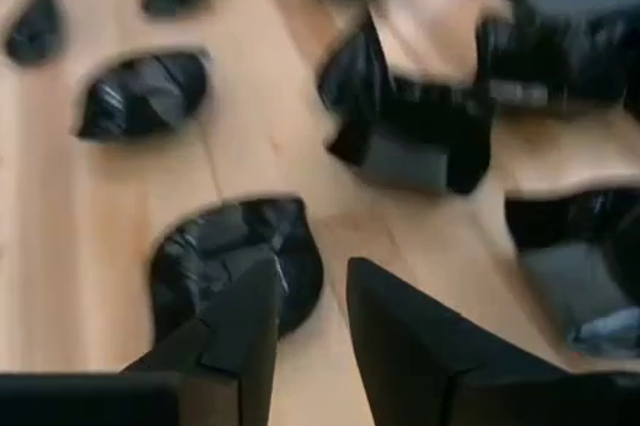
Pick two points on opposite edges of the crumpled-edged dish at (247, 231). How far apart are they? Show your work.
Actual span ≈ 8.8 cm
Opposite edges: (149, 277), (321, 261)
Span in pixels = √((321 − 149)² + (277 − 261)²) = 173 px
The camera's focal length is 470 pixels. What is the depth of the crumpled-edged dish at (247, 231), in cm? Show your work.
Depth = focal length × actual span ÷ span in pixels = 470 × 8.8 ÷ 173 = 23.9 cm
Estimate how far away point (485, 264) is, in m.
0.257
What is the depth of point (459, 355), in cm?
6.2
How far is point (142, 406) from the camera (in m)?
0.035
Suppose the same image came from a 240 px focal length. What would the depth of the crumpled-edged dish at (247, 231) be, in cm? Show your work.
Depth = focal length × actual span ÷ span in pixels = 240 × 8.8 ÷ 173 = 12.2 cm
